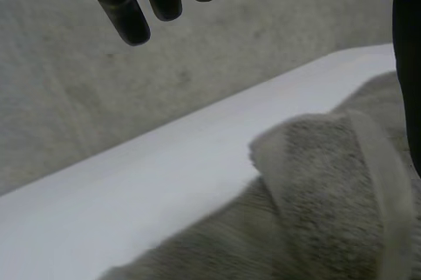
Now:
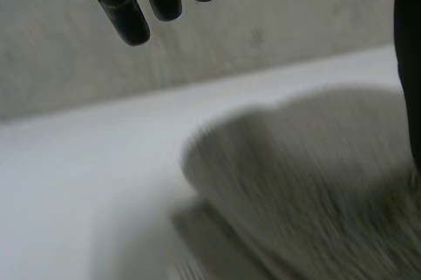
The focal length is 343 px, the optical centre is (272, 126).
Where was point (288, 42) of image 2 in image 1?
[217, 77]
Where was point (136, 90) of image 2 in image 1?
[62, 160]
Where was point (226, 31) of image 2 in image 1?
[149, 79]
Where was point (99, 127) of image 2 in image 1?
[20, 214]
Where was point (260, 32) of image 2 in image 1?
[185, 73]
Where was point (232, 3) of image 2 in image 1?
[150, 50]
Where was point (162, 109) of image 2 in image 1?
[92, 176]
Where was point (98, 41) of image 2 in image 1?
[6, 118]
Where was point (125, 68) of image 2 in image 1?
[44, 140]
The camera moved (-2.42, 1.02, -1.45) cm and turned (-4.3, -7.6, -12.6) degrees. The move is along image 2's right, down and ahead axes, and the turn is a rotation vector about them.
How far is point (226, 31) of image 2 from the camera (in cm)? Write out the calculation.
Same point in image 1: (149, 79)
Lens distortion: small
With the camera's turn undone = (149, 79) rotated by (4.3, 7.6, 12.6) degrees = (212, 34)
Shift in x = 212 − 226 = -14 px
Pixels from centre = 212 − 272 = -60 px
Depth = (focal length × move right − pixels from centre × move ahead) ÷ shift = (343 × (-2.42) − (-60) × (-1.45)) ÷ (-14) = (-830.06 − 87) ÷ (-14) = -917.06 ÷ (-14) = 65.5 cm
